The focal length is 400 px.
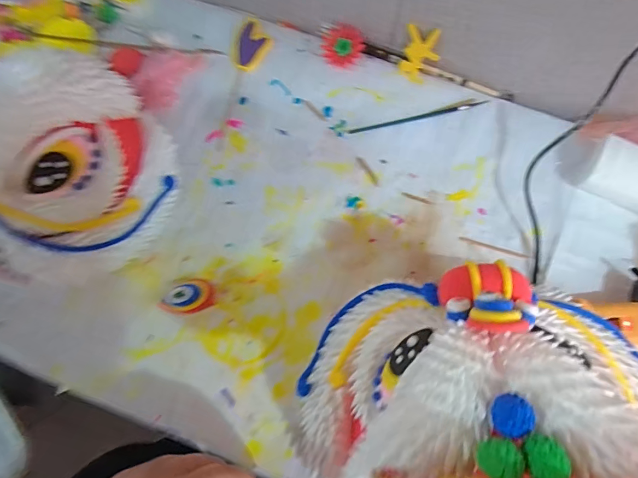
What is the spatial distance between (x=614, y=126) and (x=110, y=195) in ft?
1.594

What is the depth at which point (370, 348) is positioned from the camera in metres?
0.276

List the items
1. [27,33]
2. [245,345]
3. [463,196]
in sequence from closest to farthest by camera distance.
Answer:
1. [245,345]
2. [463,196]
3. [27,33]

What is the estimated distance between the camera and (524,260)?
1.222 feet

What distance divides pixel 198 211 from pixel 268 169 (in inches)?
3.22

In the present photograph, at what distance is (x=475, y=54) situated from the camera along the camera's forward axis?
0.422m

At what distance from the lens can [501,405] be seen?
185mm

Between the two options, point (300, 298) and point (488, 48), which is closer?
point (300, 298)

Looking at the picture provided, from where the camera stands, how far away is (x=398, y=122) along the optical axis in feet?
1.439

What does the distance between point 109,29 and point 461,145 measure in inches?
17.19

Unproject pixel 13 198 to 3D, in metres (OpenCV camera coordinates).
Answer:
(-0.217, -0.029, 0.292)

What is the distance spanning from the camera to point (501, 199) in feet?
1.308

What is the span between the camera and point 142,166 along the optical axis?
35.2 cm

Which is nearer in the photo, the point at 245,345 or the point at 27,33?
the point at 245,345

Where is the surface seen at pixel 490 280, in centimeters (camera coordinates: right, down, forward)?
(10.4, 2.5, 24.3)

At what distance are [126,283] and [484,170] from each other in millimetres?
359

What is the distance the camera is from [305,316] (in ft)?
1.165

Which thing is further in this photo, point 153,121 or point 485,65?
point 485,65

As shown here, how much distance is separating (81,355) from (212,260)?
0.442 feet

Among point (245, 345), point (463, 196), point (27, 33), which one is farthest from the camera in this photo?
point (27, 33)

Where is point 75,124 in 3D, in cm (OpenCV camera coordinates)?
(-17.9, -8.4, 29.8)

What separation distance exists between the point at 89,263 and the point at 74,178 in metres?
0.067

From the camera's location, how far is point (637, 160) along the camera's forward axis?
0.370 meters
